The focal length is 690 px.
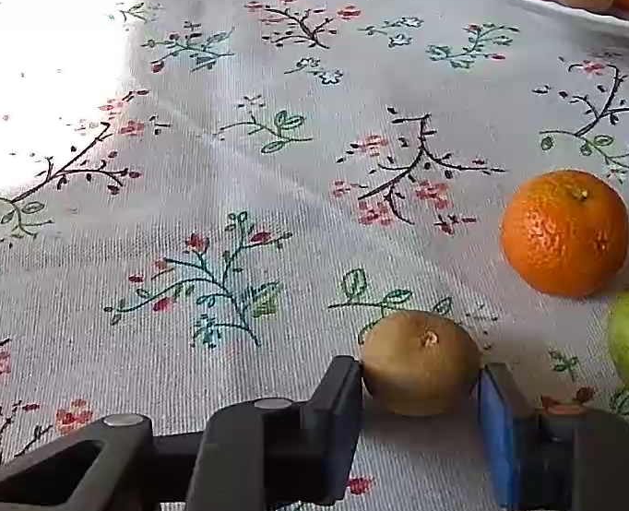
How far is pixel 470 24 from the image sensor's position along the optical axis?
279 millimetres

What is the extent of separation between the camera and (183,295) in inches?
7.47

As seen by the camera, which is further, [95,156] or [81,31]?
[81,31]

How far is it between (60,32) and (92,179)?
11.1cm

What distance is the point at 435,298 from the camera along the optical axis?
184mm

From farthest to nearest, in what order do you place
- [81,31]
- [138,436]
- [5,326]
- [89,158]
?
[81,31] → [89,158] → [5,326] → [138,436]

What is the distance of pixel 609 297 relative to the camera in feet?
0.587

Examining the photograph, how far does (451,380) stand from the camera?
0.145 m

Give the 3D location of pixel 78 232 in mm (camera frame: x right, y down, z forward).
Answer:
(-74, -6, 207)

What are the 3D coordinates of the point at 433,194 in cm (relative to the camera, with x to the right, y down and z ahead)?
(3.6, -1.9, 20.8)

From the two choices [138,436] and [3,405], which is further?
[3,405]

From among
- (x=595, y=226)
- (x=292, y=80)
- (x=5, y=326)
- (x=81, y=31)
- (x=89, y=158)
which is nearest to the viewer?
(x=595, y=226)

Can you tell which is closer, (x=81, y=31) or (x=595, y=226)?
(x=595, y=226)

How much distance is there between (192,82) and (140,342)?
11.9 centimetres

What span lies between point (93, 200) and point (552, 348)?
0.149m

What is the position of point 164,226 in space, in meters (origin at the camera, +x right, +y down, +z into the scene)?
(-0.046, -0.008, 0.207)

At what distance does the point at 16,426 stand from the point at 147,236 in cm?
7.0

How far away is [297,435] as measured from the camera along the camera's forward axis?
10.7 centimetres

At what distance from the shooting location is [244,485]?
0.083 m

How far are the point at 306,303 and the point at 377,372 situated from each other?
0.042 meters

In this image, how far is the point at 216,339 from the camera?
0.180 meters

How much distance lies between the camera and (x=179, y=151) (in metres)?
0.232

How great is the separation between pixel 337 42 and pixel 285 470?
20.9cm
